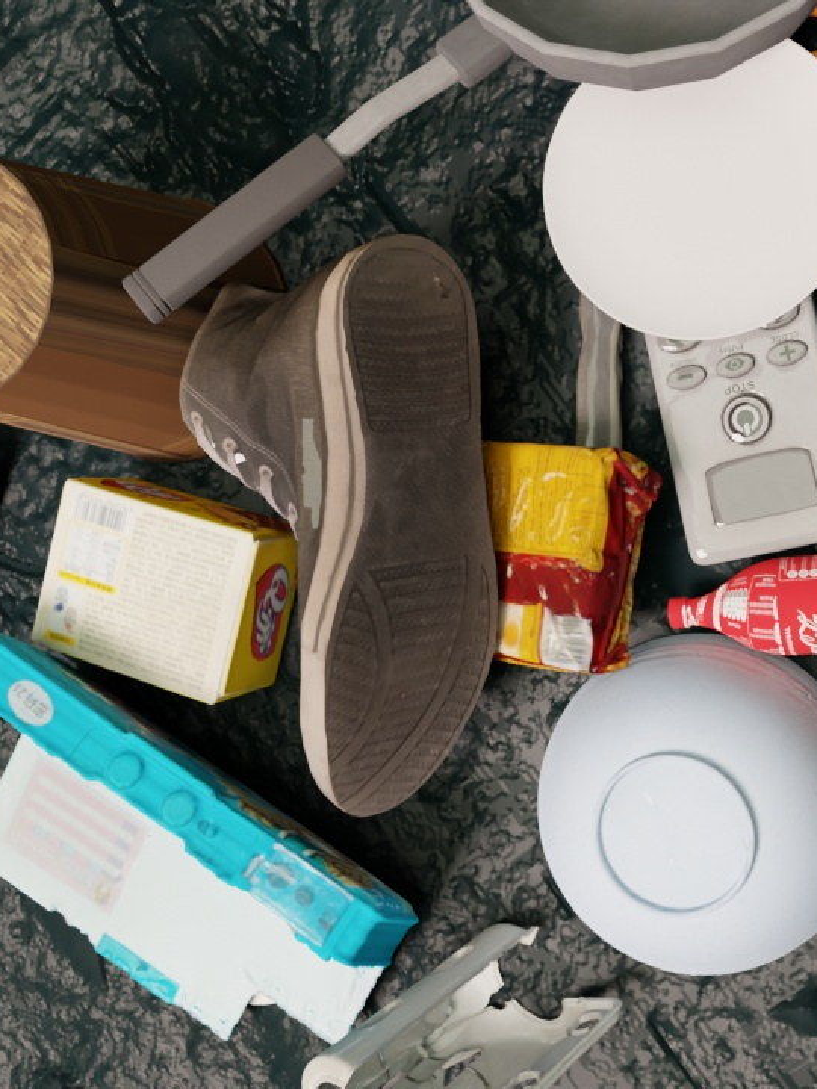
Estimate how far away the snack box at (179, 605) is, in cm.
66.8
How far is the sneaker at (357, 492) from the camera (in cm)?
59.5
